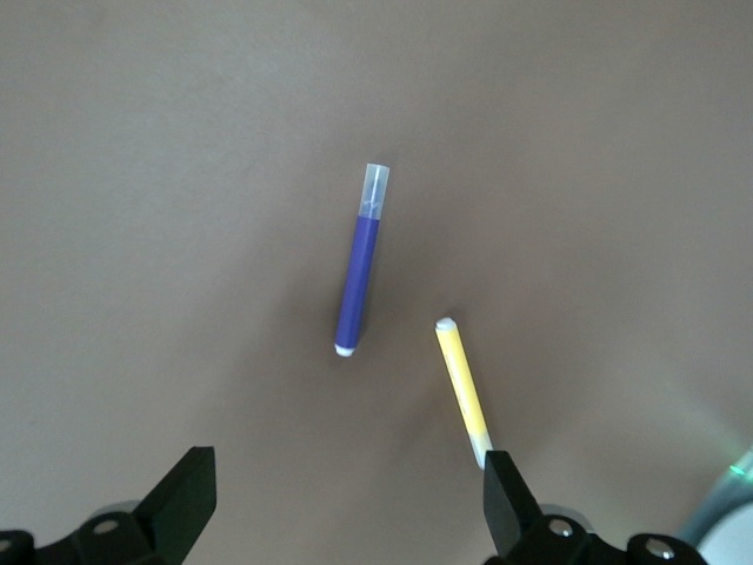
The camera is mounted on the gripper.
Ranking the objects by how close they appear to the image's bottom edge, closest first, does the purple pen at 374,183 rank above the yellow pen at 448,334?
Options: yes | no
no
To separate the yellow pen at 448,334 from the gripper, is it good advice to move the yellow pen at 448,334 toward the camera image's right?
Options: no | yes
yes
If you had to nudge the yellow pen at 448,334 into the gripper's reach, which direction, left or right, in the camera frame would you nudge it?
Options: right | left
left
